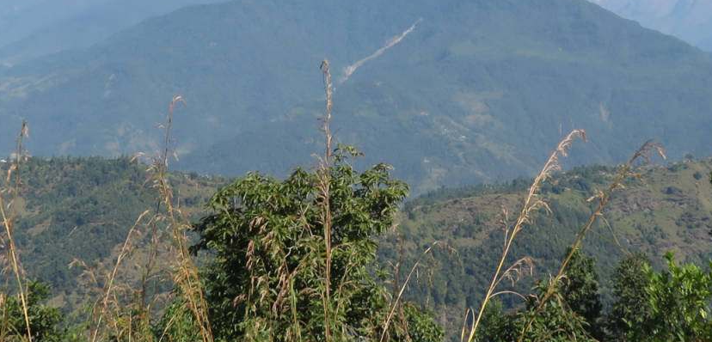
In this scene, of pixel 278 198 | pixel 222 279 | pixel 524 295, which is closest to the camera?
pixel 524 295

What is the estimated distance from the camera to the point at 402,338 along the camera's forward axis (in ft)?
15.6

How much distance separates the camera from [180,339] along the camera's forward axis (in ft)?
13.1

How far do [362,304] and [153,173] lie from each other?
113 inches

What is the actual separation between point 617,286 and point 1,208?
131 ft

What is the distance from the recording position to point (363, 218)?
12.3m

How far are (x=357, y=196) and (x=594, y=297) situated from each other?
36.1 meters

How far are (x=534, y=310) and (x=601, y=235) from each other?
567 mm

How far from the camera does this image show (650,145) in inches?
144

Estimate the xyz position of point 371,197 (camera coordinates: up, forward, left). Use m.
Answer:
(-0.50, 14.88, -0.32)

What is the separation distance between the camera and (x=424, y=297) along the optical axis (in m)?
4.07

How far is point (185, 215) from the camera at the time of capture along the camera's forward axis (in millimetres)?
3657

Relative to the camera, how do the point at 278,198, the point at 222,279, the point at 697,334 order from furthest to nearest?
the point at 222,279 > the point at 278,198 > the point at 697,334

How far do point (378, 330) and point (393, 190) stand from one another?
10.9 m

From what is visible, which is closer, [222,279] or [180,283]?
[180,283]

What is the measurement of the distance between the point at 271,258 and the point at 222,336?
5.98 ft

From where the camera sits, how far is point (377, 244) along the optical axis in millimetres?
14639

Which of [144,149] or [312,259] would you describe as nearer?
[312,259]

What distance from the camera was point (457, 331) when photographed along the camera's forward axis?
3797 millimetres

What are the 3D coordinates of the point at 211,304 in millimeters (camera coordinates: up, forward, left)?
(-2119, 12335, 2282)

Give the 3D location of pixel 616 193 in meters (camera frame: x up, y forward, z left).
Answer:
(-0.09, 3.18, -1.10)

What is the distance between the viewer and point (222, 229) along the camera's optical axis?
45.2 feet

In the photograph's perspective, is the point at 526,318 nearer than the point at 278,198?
Yes
